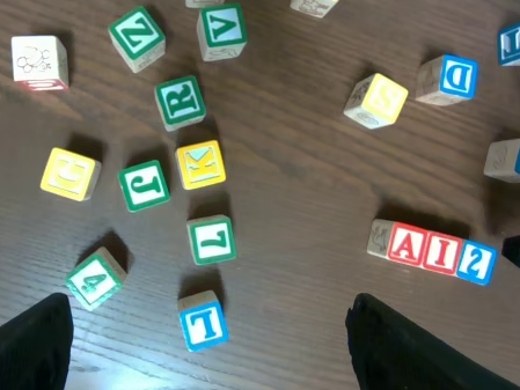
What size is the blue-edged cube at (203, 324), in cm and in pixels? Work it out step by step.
Real span ~ 3.7 cm
Edges: (195, 295), (209, 346)
Span in the image = sqrt((209 - 195)**2 + (346 - 295)**2) = 53 px
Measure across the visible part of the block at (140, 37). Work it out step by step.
Real span ~ 3.3 cm
Edges: (120, 52), (157, 25)
Span in the image = sqrt((157 - 120)**2 + (52 - 25)**2) = 46 px
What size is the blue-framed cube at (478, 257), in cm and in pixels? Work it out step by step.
Real span ~ 3.0 cm
Edges: (472, 281), (482, 244)
Span in the image = sqrt((482 - 472)**2 + (281 - 244)**2) = 38 px
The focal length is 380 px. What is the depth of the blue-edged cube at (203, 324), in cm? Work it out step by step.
Distance = focal length * real span / span in the image = 380 * 3.7 / 53 = 26.5 cm
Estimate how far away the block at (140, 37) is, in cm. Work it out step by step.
Distance = focal length * real span / span in the image = 380 * 3.3 / 46 = 27.3 cm
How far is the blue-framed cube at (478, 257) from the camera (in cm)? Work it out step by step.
Distance = focal length * real span / span in the image = 380 * 3.0 / 38 = 30.0 cm
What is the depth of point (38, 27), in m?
0.284
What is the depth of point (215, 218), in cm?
27.6
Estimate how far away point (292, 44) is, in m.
0.308
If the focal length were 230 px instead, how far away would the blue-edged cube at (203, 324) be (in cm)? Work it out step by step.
Distance = focal length * real span / span in the image = 230 * 3.7 / 53 = 16.1 cm
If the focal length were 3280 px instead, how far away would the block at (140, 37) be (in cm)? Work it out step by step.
Distance = focal length * real span / span in the image = 3280 * 3.3 / 46 = 235.3 cm
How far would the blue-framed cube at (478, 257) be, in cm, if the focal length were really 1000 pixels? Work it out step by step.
Distance = focal length * real span / span in the image = 1000 * 3.0 / 38 = 78.9 cm
